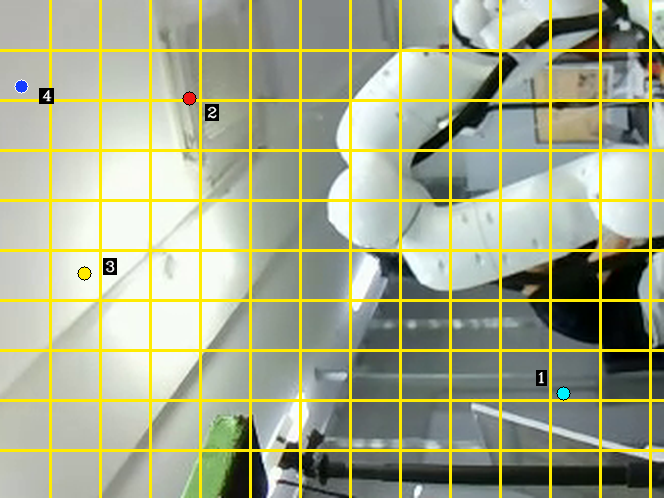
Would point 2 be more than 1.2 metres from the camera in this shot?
yes
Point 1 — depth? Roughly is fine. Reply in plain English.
In this image, the depth of point 1 is roughly 4.0 metres.
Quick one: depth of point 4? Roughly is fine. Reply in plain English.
Point 4 has a depth from the camera of 2.1 metres.
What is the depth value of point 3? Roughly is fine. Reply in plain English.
The camera's distance to point 3 comes out to 2.3 metres.
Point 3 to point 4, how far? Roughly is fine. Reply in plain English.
distance from point 3 to point 4 is roughly 0.6 metres
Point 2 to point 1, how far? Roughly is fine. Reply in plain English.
A straight line from point 2 to point 1 would be 2.6 metres long.
